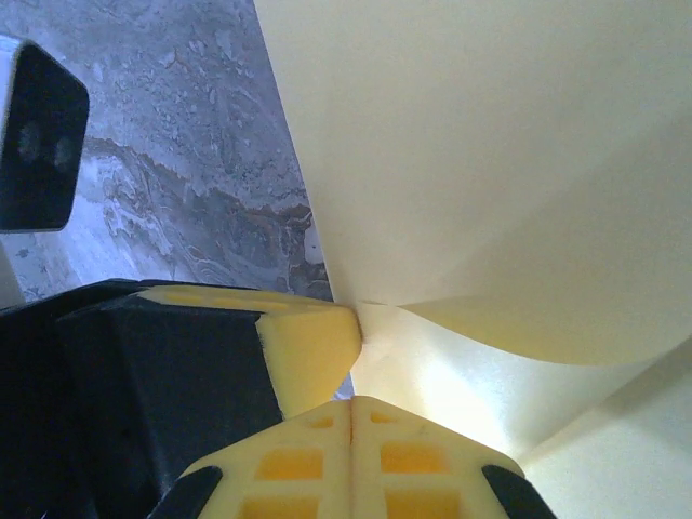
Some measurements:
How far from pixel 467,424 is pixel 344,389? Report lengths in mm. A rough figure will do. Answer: Approximately 50 millimeters.
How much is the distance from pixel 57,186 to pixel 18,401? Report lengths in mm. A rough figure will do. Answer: Approximately 58 millimeters.
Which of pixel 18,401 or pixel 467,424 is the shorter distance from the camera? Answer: Pixel 18,401.
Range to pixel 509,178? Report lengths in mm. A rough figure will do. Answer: Approximately 88 millimeters.
